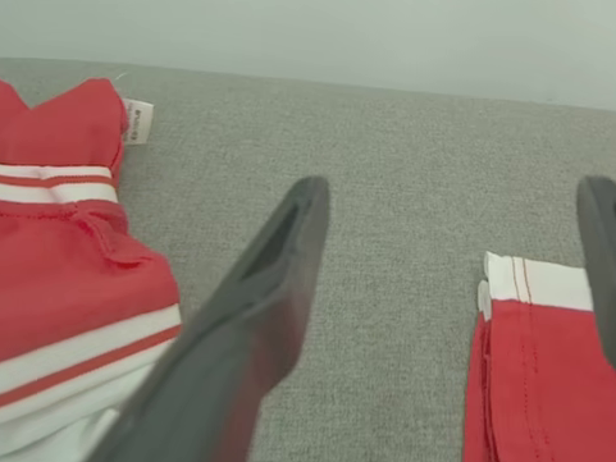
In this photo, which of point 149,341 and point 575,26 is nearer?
point 149,341

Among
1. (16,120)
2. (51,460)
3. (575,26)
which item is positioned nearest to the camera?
(51,460)

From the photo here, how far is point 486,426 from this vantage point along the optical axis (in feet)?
0.718

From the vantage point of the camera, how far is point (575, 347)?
0.758 ft

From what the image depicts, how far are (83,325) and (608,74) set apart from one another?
21.00 inches

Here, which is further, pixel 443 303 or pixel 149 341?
pixel 443 303

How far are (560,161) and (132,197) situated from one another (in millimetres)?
229

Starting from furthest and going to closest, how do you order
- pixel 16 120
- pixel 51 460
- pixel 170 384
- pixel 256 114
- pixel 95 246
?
pixel 256 114 > pixel 16 120 > pixel 95 246 > pixel 51 460 > pixel 170 384

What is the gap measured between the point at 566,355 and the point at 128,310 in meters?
0.152

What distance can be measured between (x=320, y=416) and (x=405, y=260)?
0.081m

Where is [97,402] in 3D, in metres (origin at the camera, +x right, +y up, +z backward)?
(-0.060, -0.049, -0.210)

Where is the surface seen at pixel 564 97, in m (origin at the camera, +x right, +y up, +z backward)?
(0.253, 0.131, -0.583)

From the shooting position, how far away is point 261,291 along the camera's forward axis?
0.087 m

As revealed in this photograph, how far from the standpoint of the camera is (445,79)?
1.905 ft

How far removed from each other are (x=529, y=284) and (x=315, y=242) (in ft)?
0.583

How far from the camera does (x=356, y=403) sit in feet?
0.748

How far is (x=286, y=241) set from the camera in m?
0.095

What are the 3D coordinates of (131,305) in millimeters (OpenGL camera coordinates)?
(-53, -22, -216)

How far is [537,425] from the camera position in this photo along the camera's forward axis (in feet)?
0.692

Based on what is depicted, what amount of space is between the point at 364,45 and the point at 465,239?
329mm

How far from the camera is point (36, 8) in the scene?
57.6cm

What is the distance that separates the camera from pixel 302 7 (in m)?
0.549
